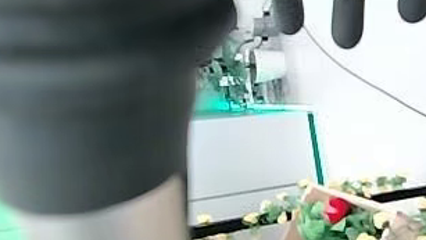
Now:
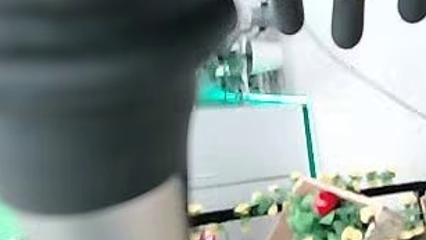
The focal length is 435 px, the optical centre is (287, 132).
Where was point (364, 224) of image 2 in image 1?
[378, 229]
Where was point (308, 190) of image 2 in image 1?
[318, 197]
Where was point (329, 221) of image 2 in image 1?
[341, 228]
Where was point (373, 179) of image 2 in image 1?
[384, 184]
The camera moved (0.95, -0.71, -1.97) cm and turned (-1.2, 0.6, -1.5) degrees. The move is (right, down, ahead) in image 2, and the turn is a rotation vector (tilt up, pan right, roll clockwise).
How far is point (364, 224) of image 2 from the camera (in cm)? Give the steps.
Same point in image 1: (378, 229)
Lens distortion: small
Corrected for the turn = (378, 229) rotated by (1.2, -0.6, 1.5) degrees = (370, 222)
Disparity in x = 370 − 364 = 6 px, too small to triangulate
Depth by eye ≈ 89.6 cm
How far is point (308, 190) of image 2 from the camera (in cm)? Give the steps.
Same point in image 1: (318, 197)
Lens distortion: small
Corrected for the turn = (318, 197) rotated by (1.2, -0.6, 1.5) degrees = (312, 188)
Disparity in x = 312 − 308 = 4 px, too small to triangulate
Depth by eye ≈ 121.4 cm
